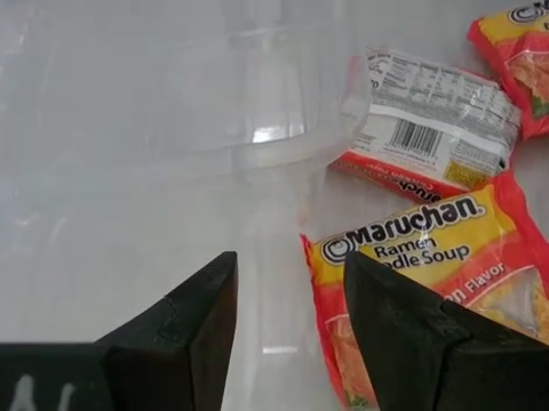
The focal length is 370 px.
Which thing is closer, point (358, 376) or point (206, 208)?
point (358, 376)

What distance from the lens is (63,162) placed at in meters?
0.33

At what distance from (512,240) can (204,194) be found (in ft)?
0.69

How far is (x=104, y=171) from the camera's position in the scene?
315 mm

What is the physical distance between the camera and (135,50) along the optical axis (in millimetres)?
367

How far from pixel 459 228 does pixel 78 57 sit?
1.262ft

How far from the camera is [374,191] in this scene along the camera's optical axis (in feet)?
0.90

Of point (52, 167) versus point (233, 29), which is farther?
point (233, 29)

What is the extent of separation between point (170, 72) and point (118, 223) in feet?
0.50

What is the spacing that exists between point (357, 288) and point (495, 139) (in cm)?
20.4

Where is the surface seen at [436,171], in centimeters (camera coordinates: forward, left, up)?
(24.2, -10.4, 2.2)

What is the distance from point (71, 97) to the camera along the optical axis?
1.159ft

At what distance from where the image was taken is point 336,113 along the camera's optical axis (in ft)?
0.90

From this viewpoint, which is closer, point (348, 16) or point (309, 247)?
point (309, 247)

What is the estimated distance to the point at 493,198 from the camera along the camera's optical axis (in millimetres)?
225

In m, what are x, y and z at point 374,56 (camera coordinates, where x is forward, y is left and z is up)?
(0.284, -0.076, 0.113)

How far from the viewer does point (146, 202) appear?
298 mm
